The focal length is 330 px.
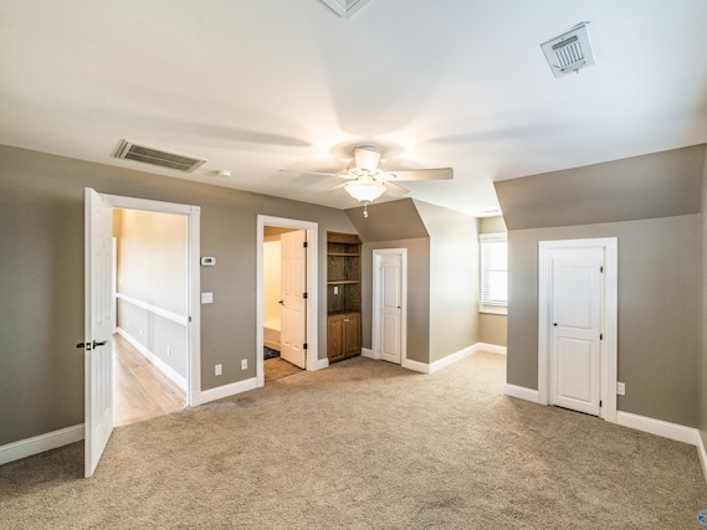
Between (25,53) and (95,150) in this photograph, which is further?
(95,150)

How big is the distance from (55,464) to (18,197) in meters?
2.13

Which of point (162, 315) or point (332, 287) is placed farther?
point (332, 287)

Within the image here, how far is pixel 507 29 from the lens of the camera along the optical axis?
4.33 ft

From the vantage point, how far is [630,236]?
3.22m

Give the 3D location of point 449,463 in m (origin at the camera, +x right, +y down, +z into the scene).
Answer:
(0.75, 1.56, 2.60)

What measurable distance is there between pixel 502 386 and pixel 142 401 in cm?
437

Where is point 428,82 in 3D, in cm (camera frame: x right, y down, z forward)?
(38, -93, 169)

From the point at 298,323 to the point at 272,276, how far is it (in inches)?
75.5

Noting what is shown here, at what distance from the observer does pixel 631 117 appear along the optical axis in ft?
6.69

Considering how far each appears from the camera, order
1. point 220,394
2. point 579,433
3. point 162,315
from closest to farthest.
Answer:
point 579,433, point 220,394, point 162,315

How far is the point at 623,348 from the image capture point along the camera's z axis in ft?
10.8

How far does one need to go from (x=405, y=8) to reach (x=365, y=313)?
4.84 meters

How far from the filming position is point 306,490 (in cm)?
229

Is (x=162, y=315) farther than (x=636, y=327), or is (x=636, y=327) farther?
(x=162, y=315)

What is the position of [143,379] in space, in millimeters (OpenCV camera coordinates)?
(-2833, 1543, 4508)

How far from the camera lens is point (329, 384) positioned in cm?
435

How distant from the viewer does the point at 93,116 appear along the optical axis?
2.11 m

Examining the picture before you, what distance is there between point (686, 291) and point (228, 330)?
4.62m

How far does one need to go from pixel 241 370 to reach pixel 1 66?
3352 millimetres

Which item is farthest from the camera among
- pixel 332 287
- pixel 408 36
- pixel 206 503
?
pixel 332 287

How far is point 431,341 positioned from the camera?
16.2 feet

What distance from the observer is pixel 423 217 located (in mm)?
4628
